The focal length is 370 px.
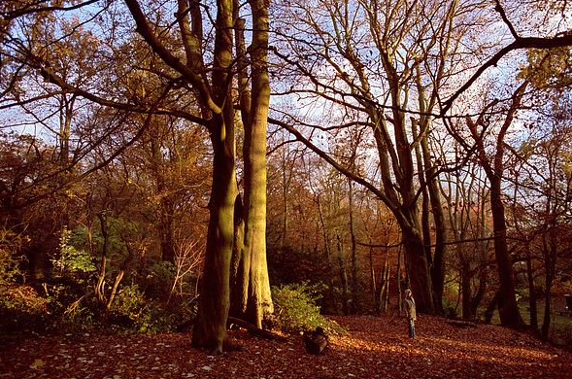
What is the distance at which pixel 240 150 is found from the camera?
16582 millimetres

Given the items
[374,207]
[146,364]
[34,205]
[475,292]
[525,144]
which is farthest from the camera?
[374,207]

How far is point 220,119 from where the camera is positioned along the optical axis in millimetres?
5966

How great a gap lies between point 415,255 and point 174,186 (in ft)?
28.6

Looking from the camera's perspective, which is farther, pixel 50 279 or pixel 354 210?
pixel 354 210

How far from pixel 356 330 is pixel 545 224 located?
16.4ft

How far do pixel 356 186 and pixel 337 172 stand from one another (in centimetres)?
234

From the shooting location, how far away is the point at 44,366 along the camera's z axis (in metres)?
4.51

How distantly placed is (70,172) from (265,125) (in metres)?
4.16

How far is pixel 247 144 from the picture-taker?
26.5ft

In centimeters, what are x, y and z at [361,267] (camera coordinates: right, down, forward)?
(511, 526, 2470)

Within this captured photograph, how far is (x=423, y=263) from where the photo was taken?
11498 mm

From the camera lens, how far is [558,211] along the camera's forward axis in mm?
8162

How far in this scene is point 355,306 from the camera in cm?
1480

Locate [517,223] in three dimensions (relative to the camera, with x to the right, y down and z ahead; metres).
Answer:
(7.32, 1.09, 11.50)

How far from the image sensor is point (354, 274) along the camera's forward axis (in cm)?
1875

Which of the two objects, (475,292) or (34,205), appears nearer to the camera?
(34,205)

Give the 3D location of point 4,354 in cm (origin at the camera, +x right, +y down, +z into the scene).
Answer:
(-356, 208, 473)

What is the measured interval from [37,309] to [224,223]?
11.9 ft

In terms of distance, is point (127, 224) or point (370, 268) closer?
point (127, 224)

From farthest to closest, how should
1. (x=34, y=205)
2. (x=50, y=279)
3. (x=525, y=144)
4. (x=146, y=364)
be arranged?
(x=525, y=144)
(x=34, y=205)
(x=50, y=279)
(x=146, y=364)

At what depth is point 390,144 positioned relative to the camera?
11770mm

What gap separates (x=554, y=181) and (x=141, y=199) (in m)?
13.7
